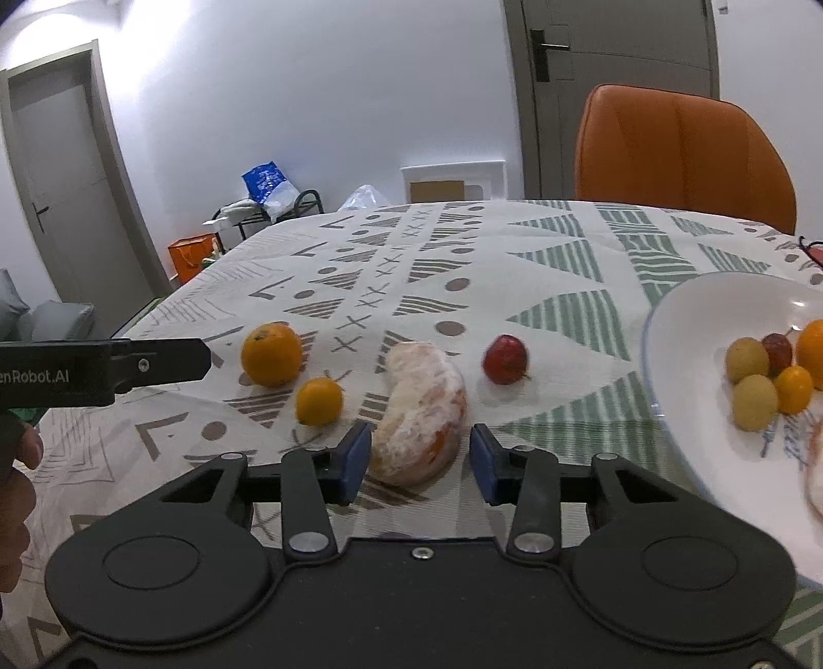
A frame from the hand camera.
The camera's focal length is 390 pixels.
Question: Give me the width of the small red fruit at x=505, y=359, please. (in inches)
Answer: 0.9 in

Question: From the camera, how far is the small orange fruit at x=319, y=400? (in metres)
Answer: 0.185 m

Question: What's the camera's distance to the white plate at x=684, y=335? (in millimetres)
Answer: 163 mm

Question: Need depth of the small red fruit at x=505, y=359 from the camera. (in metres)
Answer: 0.188 m

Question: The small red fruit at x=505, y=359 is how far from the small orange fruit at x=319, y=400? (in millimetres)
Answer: 95 mm

